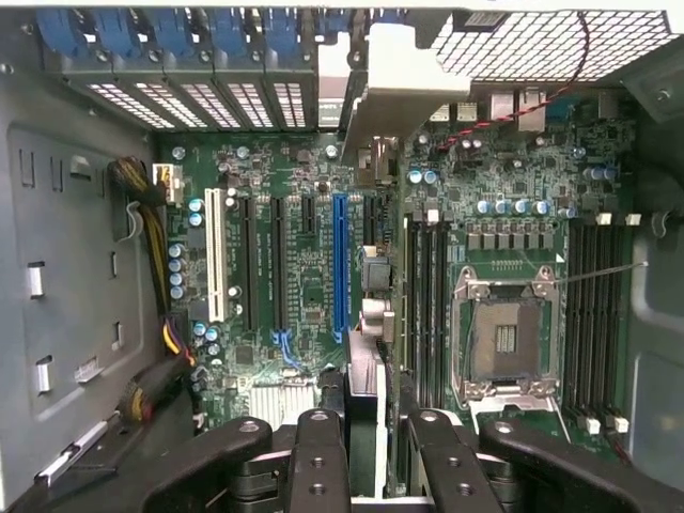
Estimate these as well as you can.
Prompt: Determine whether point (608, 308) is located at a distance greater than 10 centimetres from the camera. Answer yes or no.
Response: yes

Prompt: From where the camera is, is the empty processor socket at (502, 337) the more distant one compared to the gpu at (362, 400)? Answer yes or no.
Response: yes

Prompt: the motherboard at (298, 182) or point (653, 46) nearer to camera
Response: It's point (653, 46).

